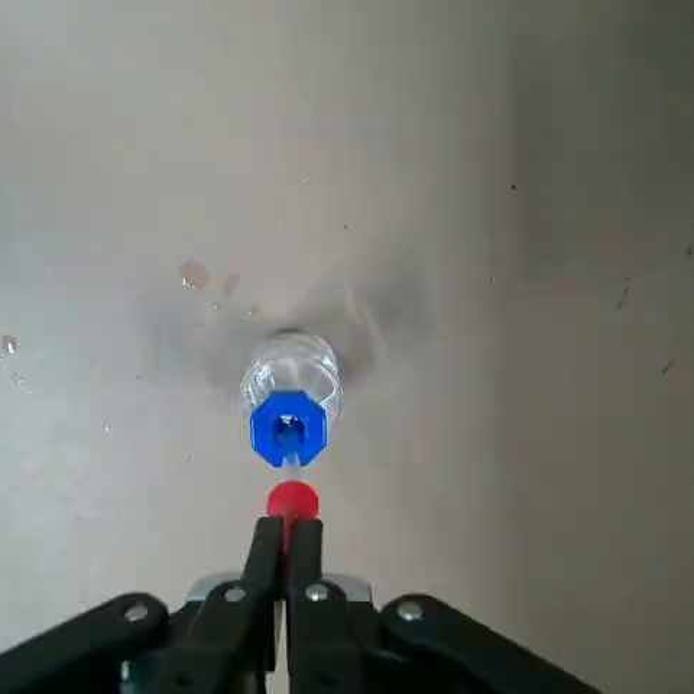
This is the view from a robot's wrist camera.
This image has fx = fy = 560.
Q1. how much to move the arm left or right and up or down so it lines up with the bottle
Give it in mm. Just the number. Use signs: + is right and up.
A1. (-8, 24)

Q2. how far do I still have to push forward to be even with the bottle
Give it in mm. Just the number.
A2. 120

